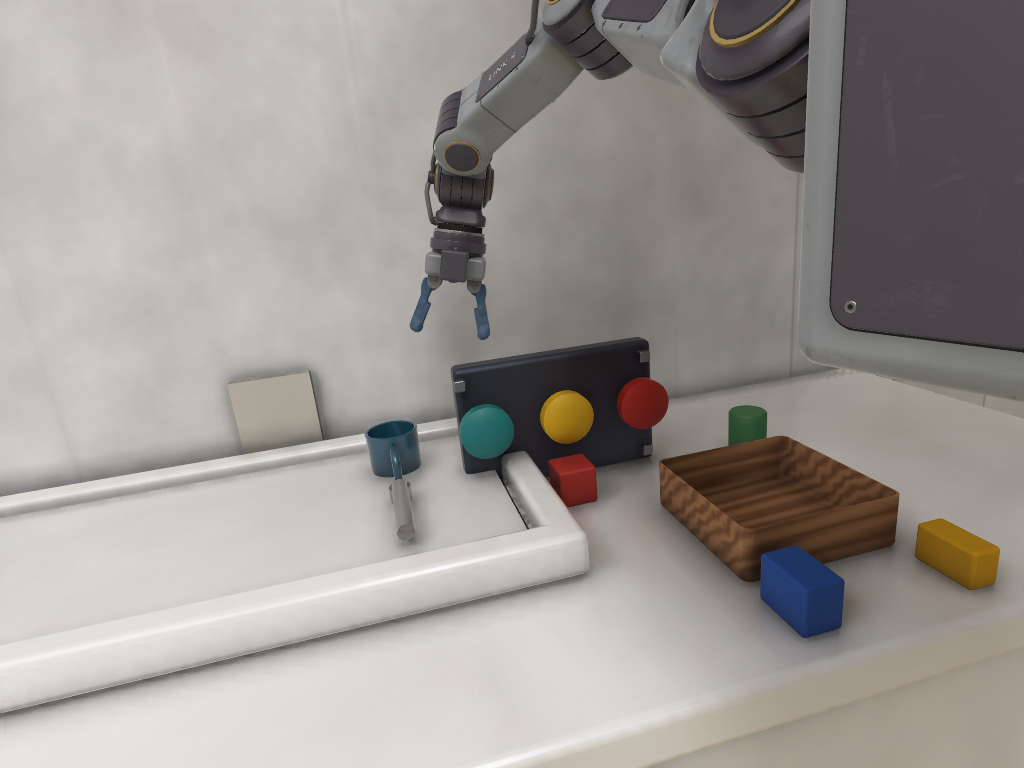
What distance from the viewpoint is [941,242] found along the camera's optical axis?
0.159m

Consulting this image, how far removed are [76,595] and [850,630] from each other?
753 mm

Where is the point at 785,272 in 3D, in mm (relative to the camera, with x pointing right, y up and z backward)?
(512, 209, -1098)

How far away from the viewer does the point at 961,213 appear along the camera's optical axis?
153 millimetres

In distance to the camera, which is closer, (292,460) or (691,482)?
(691,482)

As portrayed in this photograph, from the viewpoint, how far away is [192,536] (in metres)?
0.711

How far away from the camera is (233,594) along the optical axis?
553mm

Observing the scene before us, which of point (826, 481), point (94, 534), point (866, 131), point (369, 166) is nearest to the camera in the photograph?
point (866, 131)

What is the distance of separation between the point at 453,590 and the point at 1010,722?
56.5 cm

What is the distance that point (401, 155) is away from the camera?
0.887 m

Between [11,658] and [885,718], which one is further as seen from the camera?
[885,718]

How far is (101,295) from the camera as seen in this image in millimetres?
839

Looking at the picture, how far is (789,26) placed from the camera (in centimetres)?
25.1

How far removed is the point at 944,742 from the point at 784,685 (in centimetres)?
24.7

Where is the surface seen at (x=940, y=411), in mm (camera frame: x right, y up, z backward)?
(678, -44, -928)

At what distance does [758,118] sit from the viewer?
28.6cm

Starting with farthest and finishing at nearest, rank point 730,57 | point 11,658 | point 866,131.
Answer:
1. point 11,658
2. point 730,57
3. point 866,131

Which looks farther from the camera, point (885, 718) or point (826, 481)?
point (826, 481)

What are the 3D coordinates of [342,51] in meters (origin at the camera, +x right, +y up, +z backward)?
(-0.241, 0.473, -0.834)

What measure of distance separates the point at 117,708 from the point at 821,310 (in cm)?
61.1

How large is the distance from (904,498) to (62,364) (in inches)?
44.80

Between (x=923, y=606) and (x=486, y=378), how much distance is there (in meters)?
0.514

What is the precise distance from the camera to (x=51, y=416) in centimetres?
86.3
